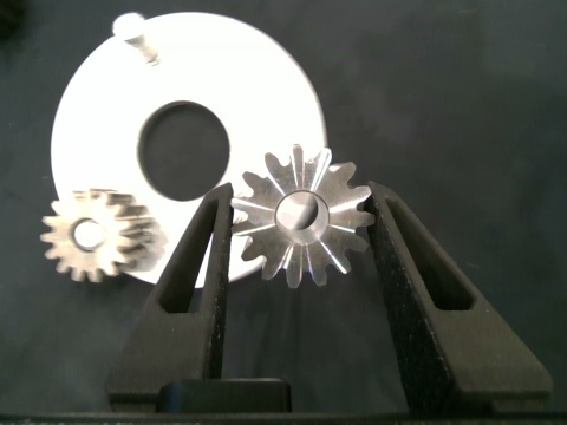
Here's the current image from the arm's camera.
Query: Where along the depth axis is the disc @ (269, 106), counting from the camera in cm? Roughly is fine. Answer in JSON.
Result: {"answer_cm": 19}
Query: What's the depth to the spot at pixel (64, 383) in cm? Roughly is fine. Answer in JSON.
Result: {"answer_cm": 20}
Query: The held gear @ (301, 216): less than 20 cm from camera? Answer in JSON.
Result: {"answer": true}
